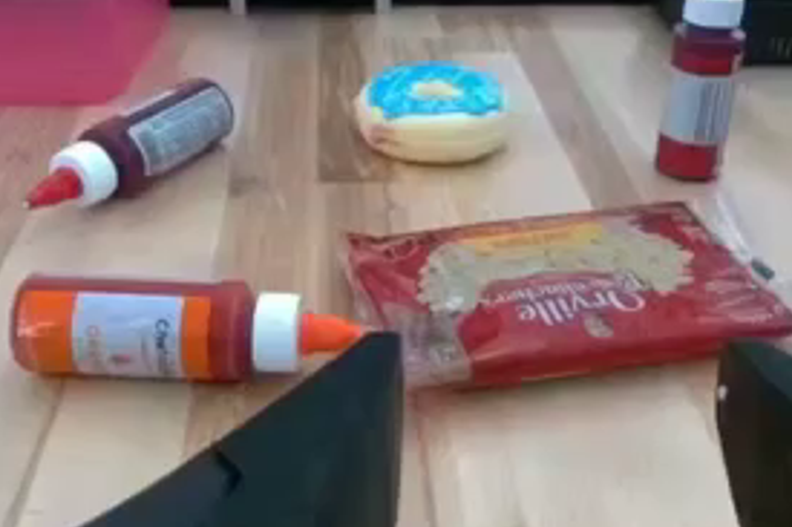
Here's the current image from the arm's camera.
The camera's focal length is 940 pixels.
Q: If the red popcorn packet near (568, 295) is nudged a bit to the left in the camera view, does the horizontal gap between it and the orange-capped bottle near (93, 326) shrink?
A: yes
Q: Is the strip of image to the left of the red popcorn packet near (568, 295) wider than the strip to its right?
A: yes
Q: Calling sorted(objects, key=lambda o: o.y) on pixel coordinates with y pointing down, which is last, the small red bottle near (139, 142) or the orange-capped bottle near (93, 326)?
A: the orange-capped bottle
